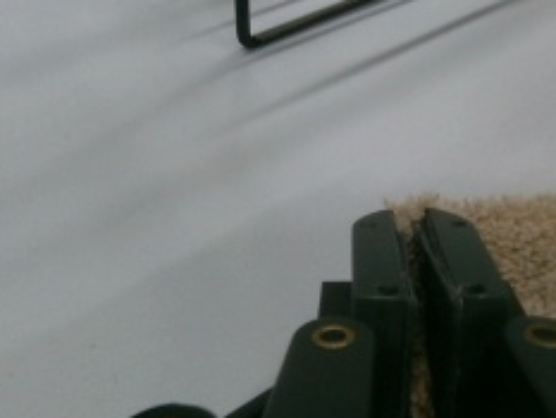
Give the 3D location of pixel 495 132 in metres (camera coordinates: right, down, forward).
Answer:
(0.074, -0.026, 0.169)

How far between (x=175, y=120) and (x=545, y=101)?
129 millimetres

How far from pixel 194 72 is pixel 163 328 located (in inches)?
3.31

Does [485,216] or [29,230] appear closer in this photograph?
[485,216]

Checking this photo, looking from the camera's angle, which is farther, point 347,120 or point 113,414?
point 347,120

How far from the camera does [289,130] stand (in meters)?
0.165

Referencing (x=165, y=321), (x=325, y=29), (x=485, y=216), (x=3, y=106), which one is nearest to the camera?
(x=485, y=216)

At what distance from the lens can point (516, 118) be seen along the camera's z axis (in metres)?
0.173

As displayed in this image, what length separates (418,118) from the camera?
170 millimetres

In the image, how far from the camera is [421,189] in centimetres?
15.6

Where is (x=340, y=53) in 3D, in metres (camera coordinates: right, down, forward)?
(0.022, -0.055, 0.183)

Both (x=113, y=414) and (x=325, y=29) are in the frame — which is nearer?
(x=113, y=414)

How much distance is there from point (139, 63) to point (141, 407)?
0.348ft

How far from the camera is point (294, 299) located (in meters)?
0.137

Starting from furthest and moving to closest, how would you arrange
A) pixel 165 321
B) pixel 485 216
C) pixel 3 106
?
pixel 3 106
pixel 165 321
pixel 485 216

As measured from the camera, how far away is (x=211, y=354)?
5.08 inches

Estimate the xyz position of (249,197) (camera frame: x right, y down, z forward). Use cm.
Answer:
(-0.8, -0.3, 15.2)

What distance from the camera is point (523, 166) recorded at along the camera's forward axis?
163 mm

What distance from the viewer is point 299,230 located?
147 mm

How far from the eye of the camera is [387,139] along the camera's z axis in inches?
6.49

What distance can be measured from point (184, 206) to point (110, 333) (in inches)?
1.51

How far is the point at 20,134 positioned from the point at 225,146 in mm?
56

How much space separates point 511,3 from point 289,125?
11.7 cm
